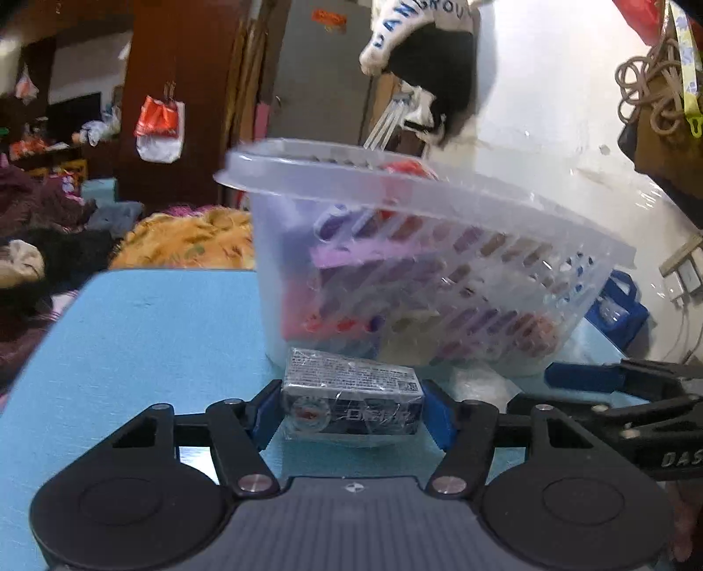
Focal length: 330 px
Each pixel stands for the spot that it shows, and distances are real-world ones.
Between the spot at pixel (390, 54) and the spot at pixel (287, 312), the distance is 1.190 m.
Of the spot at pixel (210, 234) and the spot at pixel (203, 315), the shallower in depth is the spot at pixel (203, 315).
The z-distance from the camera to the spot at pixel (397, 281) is 0.170 m.
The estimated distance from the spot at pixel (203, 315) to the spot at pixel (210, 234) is 0.878 m.
